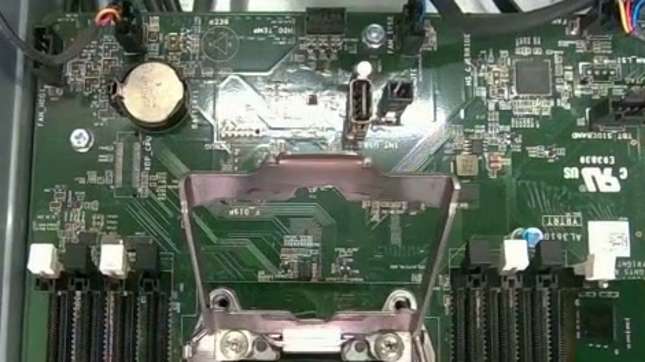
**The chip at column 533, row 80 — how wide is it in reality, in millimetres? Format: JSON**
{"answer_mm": 12}

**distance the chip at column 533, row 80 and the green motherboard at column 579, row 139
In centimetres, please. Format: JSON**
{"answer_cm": 2.4}

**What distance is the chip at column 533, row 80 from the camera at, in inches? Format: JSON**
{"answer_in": 7.0}

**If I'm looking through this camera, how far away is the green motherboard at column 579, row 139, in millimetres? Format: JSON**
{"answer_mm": 176}

